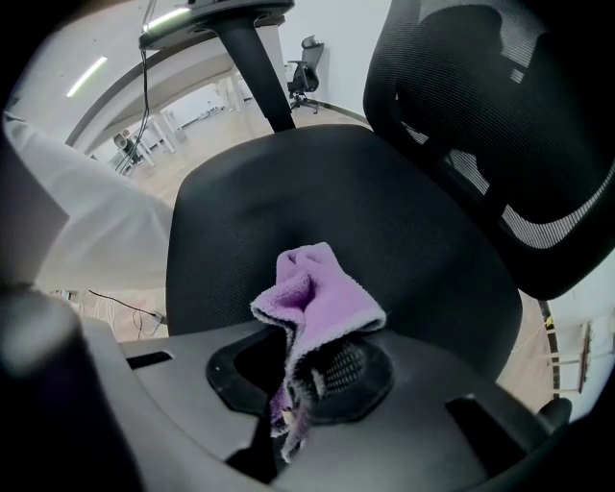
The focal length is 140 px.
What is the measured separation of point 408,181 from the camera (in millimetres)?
188

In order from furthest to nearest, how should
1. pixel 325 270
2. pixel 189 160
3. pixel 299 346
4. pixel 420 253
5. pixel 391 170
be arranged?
pixel 189 160 > pixel 391 170 > pixel 420 253 > pixel 325 270 > pixel 299 346

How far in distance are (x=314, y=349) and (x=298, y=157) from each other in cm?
23.6

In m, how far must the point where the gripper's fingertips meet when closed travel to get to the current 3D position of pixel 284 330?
0.03

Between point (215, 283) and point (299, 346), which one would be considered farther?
point (215, 283)

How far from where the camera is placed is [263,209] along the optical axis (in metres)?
0.17

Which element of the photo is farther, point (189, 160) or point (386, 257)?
point (189, 160)

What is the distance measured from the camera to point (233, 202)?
17.6 centimetres

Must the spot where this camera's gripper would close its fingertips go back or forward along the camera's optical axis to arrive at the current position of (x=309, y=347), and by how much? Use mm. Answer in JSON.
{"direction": "back", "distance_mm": 36}

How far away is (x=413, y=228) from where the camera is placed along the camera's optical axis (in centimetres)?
14.5

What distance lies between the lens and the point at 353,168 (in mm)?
193

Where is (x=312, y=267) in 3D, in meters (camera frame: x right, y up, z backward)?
(0.004, -0.018, -0.107)

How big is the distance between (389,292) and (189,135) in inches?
144.19

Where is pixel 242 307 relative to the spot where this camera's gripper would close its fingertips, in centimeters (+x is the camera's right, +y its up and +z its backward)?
(-5.3, -0.5, -1.5)

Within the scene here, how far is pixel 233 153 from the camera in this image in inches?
8.72

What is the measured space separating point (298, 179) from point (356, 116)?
1.96m

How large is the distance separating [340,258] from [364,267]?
24 mm

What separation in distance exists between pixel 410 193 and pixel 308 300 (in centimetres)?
19.7

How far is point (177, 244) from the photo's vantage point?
161mm

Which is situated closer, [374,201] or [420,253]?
[420,253]

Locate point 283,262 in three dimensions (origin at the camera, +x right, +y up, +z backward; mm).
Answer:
(-20, -16, -119)

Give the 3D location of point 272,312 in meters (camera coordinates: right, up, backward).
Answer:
(-0.020, -0.040, -0.078)

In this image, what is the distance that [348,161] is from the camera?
20.0cm

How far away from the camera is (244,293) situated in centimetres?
12.7

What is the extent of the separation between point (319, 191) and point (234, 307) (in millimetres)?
158

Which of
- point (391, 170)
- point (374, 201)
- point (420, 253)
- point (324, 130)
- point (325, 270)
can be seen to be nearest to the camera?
point (325, 270)

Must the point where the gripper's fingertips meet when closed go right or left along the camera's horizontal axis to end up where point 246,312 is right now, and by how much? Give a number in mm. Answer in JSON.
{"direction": "left", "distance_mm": 49}
